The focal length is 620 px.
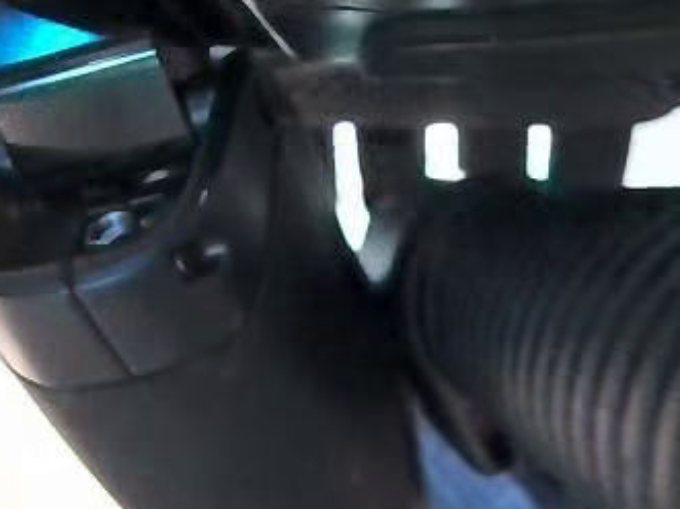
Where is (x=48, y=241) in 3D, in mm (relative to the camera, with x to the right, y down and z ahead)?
(-28, -1, 65)

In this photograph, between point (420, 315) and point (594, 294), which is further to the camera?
point (420, 315)

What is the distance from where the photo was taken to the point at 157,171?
6.8 cm

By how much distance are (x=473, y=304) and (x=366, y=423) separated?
0.021 m

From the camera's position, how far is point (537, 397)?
6.6 centimetres

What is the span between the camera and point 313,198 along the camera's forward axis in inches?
3.01

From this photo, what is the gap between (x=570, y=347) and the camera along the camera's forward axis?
0.062 meters

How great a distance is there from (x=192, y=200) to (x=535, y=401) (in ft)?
0.138

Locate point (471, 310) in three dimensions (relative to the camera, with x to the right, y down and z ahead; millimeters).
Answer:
(17, 7, 79)

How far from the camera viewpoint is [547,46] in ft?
0.206

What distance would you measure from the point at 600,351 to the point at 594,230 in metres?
0.017

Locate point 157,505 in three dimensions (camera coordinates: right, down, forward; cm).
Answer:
(-2.1, 3.0, 7.2)

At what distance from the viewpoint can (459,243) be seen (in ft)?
0.286

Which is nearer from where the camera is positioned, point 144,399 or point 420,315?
point 144,399

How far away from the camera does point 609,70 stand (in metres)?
0.066

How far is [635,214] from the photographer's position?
0.067m

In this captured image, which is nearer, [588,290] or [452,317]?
[588,290]

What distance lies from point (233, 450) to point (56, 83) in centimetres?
4.2

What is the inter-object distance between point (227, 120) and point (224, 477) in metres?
0.040

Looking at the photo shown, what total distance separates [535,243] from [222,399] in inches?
1.64

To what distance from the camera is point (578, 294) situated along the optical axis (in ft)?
0.209
